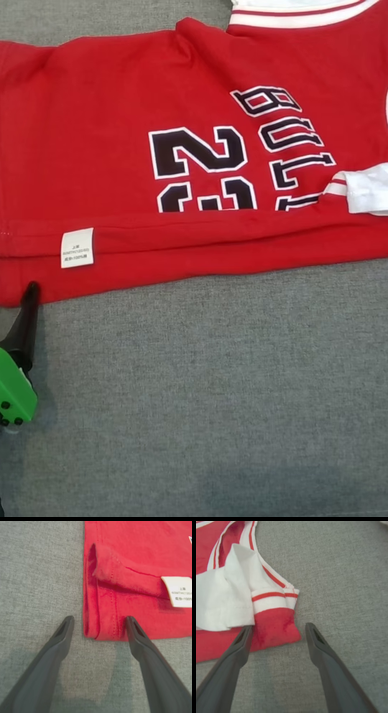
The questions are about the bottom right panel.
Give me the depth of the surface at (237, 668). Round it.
I'd say 3 inches.
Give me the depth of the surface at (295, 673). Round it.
I'd say 4 inches.
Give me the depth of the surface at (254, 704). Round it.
I'd say 4 inches.
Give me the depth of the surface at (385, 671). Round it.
I'd say 4 inches.
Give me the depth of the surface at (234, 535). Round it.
I'd say 6 inches.
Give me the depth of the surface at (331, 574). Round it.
I'd say 5 inches.
